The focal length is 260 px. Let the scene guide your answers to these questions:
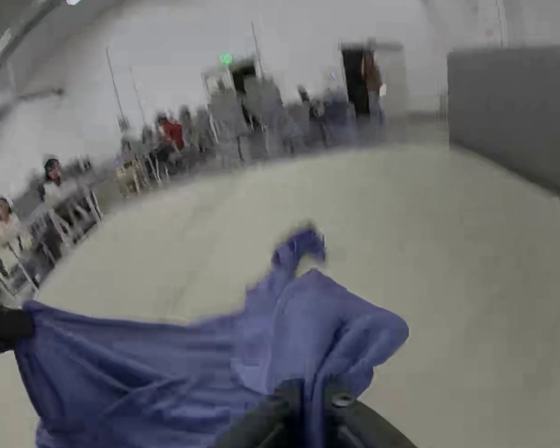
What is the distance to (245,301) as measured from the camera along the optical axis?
48.7cm

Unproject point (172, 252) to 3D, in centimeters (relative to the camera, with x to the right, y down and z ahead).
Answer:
(-36.5, 8.5, 83.4)

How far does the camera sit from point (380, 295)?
0.417m

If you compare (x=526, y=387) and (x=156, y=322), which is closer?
(x=526, y=387)

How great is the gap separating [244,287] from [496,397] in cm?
50.2

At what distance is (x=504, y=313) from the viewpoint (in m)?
0.286

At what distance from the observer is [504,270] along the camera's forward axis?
36.5cm

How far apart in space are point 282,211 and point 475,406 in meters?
0.779

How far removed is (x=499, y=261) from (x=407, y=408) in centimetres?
36.9

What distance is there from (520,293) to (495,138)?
35.38 inches

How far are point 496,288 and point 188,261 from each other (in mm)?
763

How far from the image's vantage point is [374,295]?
421mm

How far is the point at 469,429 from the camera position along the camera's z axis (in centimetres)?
16.7

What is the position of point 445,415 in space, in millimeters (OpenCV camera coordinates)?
(186, 215, 197)

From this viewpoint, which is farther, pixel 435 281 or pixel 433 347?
pixel 435 281

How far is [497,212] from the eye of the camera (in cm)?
55.7

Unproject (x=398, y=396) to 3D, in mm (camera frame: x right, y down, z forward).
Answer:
(141, 208, 245)

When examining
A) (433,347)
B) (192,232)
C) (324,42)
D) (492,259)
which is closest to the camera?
(433,347)

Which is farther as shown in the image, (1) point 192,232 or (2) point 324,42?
(2) point 324,42

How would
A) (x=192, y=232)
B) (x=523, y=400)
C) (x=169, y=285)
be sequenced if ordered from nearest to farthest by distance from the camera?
(x=523, y=400)
(x=169, y=285)
(x=192, y=232)

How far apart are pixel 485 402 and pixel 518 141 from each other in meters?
0.990

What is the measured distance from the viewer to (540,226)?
17.46 inches

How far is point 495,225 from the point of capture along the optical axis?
19.99 inches
